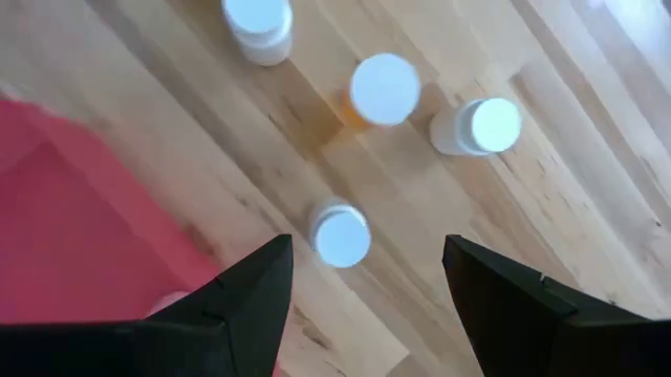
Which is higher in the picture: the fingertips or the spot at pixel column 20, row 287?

In the picture, the fingertips appear higher than the spot at pixel column 20, row 287.

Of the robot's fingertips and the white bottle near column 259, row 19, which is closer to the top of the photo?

The white bottle near column 259, row 19 is nearer the top of the photo than the robot's fingertips.

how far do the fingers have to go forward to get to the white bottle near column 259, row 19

Measured along the approach axis, the fingertips are short of the white bottle near column 259, row 19 by 12.5 centimeters.

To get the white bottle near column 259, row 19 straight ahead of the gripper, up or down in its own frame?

In the gripper frame, the vertical direction toward the white bottle near column 259, row 19 is up.

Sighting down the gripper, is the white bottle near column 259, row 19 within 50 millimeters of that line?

no

